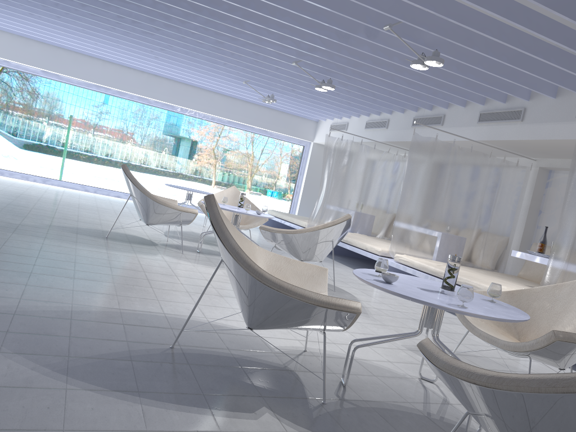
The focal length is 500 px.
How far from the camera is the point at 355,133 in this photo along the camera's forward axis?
30.5 feet

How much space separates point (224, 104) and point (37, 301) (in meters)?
7.95

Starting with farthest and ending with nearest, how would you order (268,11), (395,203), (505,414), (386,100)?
(395,203) > (386,100) > (268,11) > (505,414)

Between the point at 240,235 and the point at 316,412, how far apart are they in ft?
3.29

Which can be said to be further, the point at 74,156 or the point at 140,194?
the point at 74,156

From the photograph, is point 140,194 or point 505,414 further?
point 140,194

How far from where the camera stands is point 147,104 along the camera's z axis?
9.67m

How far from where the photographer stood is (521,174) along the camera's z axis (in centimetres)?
668

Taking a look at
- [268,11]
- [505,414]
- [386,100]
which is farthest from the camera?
[386,100]

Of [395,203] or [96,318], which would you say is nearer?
[96,318]

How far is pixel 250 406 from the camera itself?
1.94 metres

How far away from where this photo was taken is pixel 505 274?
6321 mm

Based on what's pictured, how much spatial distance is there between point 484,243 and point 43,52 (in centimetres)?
792

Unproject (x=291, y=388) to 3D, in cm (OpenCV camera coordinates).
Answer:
(2, 76, 220)

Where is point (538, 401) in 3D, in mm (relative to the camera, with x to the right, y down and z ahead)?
(605, 447, 1204)

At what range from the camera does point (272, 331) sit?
9.88ft

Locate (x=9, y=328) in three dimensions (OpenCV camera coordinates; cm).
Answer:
(-122, 49, 218)

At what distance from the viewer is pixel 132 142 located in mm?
11197

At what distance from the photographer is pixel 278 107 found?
10.5 metres

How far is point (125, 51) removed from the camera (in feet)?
26.1

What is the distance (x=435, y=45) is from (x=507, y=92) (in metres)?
1.38

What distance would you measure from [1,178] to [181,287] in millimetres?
6411

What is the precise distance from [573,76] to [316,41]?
264cm
